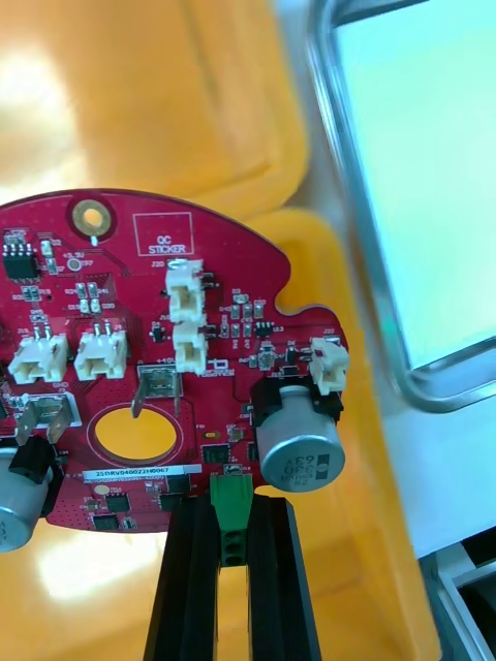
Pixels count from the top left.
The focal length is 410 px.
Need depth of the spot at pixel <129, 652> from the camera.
29.1 centimeters

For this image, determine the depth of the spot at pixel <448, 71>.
23.8 centimeters

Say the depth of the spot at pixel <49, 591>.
27.2 centimeters

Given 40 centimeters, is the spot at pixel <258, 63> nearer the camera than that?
yes

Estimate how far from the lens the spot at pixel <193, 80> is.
22.0 centimeters

